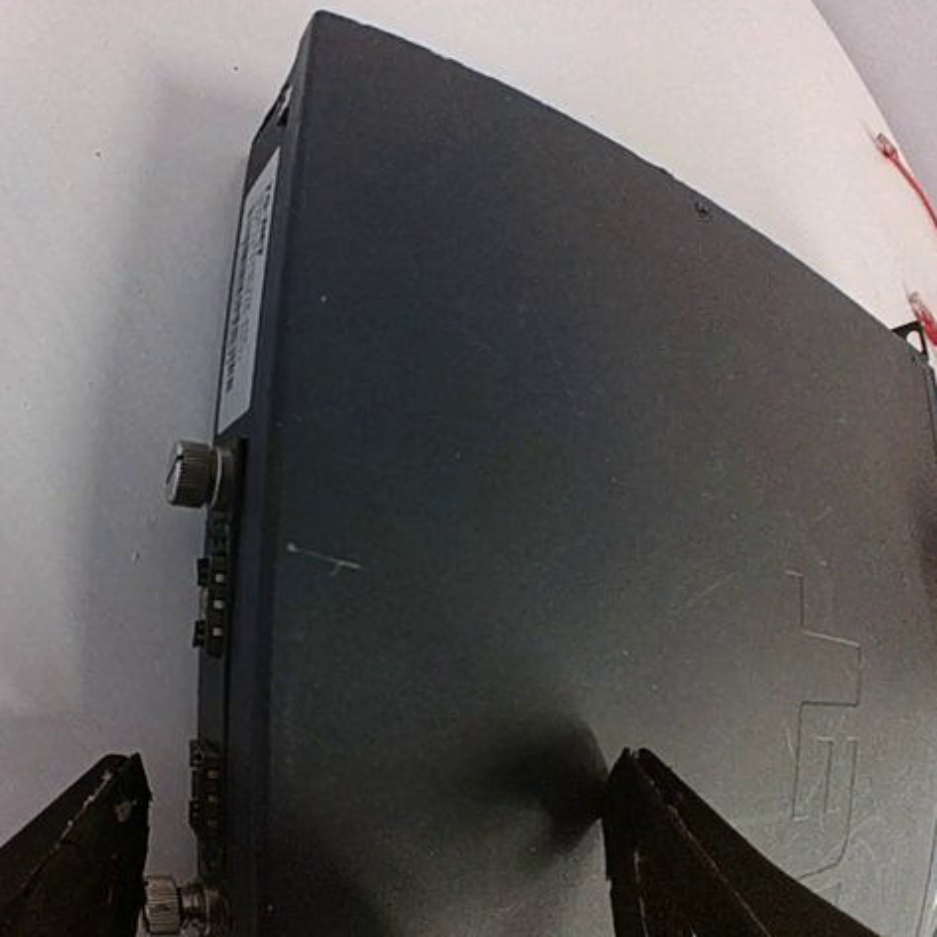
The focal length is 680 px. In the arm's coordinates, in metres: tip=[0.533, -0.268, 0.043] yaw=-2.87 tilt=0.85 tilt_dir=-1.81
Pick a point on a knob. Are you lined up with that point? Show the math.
Knob: pixel (193, 472)
Going straight down, the gripper lands at: (375, 799)
Offset right in the image ≈ -0.028 m
Offset up in the image ≈ 0.049 m
Image right, in the arm's axes = (cos(yaw), sin(yaw)) = (cos(-2.87), sin(-2.87)) = (-0.963, -0.268)
Image up, in the arm's axes = (-sin(yaw), cos(yaw)) = (0.268, -0.963)
Move = offset right * image right + offset up * image up = -0.028 * (-0.963, -0.268) + 0.049 * (0.268, -0.963) = (0.040, -0.040) m
Goal = tip + move = (0.533, -0.268) + (0.040, -0.040) = (0.573, -0.308) m
Distance to move = sqrt(0.040^2 + (-0.040)^2) = 0.057 m
Lined up (within 0.02 m)? 0.057 >= 0.02, so no
